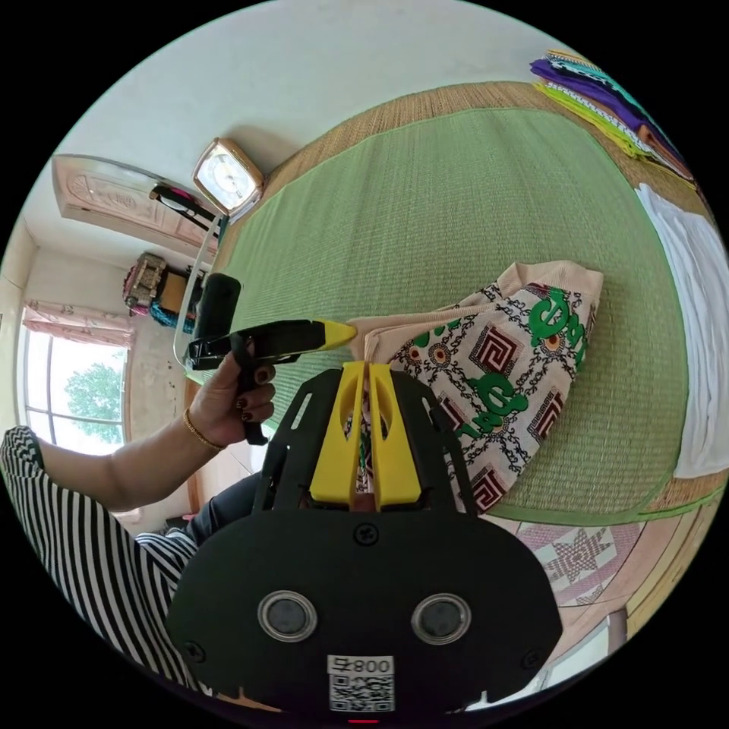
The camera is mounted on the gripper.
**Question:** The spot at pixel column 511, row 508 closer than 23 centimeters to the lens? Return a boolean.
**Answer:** true

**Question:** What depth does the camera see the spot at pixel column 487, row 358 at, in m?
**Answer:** approximately 0.162 meters

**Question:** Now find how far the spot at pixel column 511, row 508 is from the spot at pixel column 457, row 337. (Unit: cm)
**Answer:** approximately 16.3 centimeters

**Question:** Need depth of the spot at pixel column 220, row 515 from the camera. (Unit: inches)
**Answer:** approximately 9.6 inches

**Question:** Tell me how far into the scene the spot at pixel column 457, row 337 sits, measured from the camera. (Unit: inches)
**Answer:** approximately 7.0 inches

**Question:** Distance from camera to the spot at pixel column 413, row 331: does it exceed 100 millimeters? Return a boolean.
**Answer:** true

